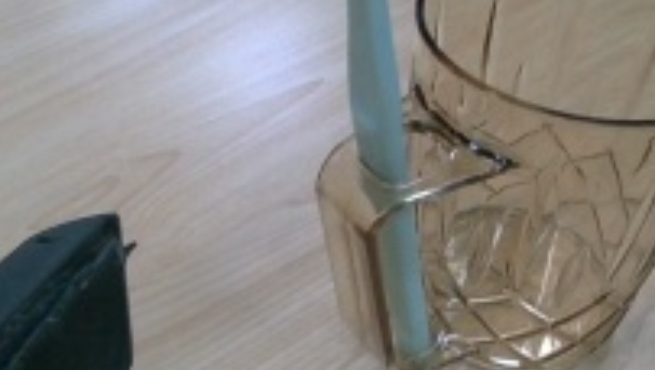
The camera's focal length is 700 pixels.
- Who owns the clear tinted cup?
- Can't tell from the photo
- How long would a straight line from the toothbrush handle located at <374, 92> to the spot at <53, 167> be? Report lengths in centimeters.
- Just about 17.5 cm.
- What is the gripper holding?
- Nothing that can be seen
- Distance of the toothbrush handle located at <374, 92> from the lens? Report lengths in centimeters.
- It's roughly 14.1 cm from the lens.
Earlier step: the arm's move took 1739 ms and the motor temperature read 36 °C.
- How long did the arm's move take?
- The arm's move took 1739 ms.
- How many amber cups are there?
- One
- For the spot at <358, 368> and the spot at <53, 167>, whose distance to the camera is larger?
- That would be the spot at <53, 167>.
